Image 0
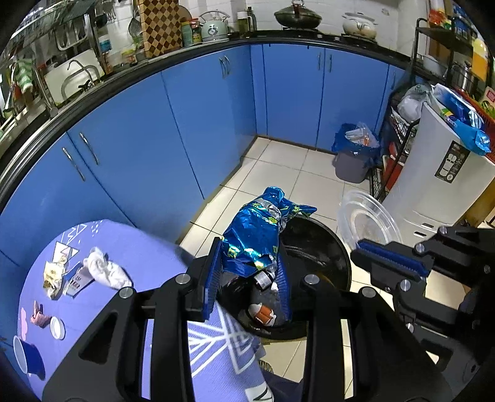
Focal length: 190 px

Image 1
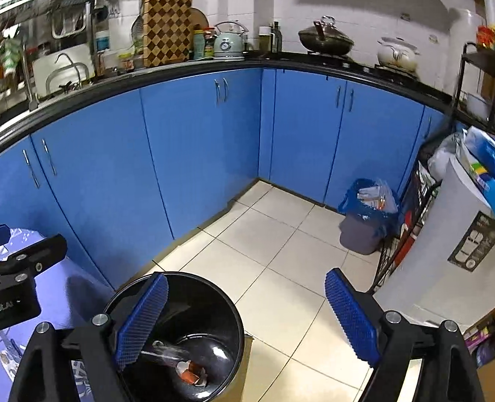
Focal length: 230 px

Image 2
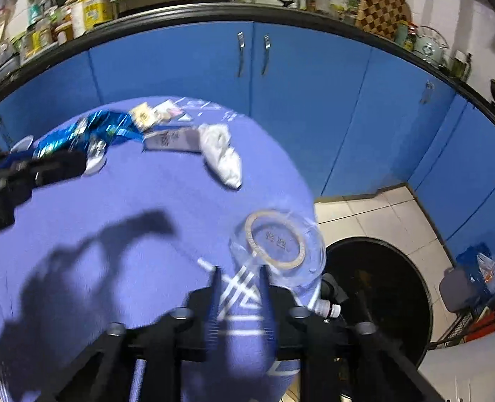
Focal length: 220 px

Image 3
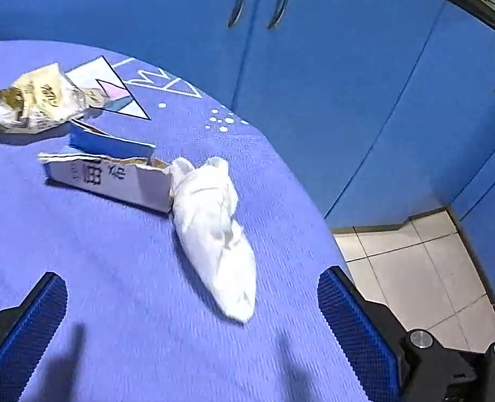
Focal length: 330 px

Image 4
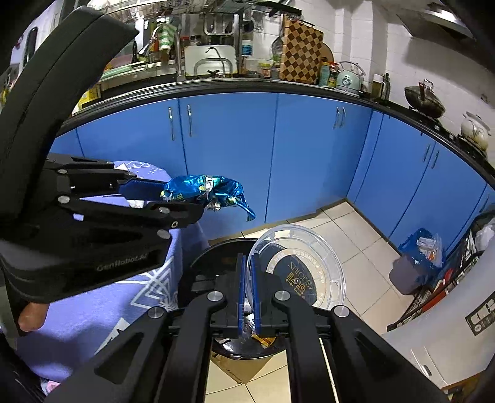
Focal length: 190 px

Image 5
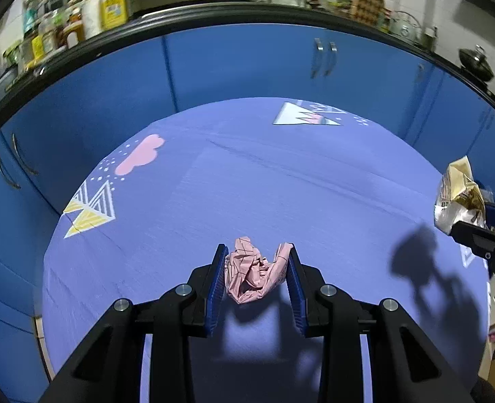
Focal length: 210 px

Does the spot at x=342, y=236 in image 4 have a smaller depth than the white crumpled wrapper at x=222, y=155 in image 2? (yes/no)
No.

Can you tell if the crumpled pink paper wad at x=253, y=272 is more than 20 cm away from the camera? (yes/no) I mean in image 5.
No.

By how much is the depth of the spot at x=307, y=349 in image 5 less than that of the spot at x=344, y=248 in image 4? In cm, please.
86.5 cm.

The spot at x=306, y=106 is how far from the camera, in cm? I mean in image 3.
Approximately 56.0 cm.

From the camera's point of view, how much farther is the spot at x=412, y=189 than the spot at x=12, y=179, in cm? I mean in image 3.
Approximately 77.5 cm.

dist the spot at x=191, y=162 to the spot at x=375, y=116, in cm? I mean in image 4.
Approximately 106.4 cm.

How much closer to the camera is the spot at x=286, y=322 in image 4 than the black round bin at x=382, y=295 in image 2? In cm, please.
22.9 cm.

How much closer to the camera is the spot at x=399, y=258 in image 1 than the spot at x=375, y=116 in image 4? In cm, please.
21.6 cm.

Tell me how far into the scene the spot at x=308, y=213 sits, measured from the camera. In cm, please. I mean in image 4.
Approximately 114.4 cm.

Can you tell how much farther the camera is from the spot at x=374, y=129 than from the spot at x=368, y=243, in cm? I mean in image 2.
Approximately 43.3 cm.

